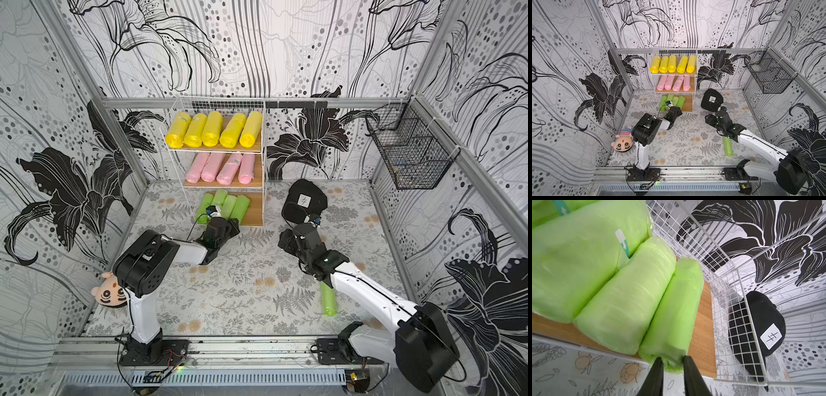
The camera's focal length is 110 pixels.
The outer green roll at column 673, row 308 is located 45 mm from the end effector's fingertips.
